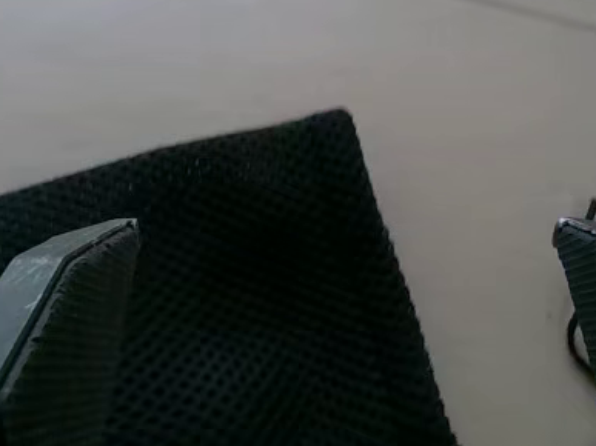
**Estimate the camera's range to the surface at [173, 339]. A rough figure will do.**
5 inches

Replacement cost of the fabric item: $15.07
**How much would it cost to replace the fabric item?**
$15.07

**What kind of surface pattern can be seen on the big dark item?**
A mesh of tiny holes

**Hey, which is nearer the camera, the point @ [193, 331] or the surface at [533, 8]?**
the point @ [193, 331]

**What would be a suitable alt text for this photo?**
A black mesh fabric item lies on a pale surface between two ridged gripper fingers.

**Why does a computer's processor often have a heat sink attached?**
It draws heat away from the processor so it doesn't overheat.

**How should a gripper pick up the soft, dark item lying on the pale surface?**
Pinch a fold or edge of it gently so the fabric doesn't snag or slip.

